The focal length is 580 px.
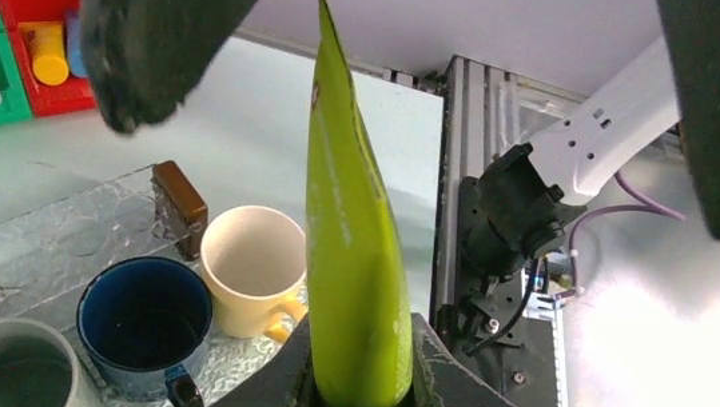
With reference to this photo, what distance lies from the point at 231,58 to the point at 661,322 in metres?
0.584

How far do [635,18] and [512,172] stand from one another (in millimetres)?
367

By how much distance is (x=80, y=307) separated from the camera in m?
0.389

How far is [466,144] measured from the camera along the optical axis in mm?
704

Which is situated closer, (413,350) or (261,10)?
(413,350)

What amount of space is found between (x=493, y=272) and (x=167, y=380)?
32.1 centimetres

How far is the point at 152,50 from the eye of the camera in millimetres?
77

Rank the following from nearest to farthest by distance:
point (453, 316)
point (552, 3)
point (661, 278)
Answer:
point (453, 316)
point (661, 278)
point (552, 3)

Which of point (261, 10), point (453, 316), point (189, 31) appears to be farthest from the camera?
point (261, 10)

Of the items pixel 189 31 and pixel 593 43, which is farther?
pixel 593 43

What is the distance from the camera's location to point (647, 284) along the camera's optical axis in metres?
0.654

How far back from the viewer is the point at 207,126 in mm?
633

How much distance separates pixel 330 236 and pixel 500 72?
769mm

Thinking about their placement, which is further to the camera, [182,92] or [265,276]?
[265,276]

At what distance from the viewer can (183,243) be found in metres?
0.478

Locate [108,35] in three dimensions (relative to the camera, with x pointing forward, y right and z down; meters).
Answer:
(0.070, -0.030, -0.020)

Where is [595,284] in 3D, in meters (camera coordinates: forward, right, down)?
(0.635, 0.265, 0.092)

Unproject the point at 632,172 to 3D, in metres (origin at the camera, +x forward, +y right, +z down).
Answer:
(0.766, 0.367, -0.041)

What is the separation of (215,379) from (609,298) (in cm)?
43.2

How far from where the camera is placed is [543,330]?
575mm

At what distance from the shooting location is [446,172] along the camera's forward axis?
0.671 meters

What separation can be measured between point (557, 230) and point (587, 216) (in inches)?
8.86

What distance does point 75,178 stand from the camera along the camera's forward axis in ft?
1.823
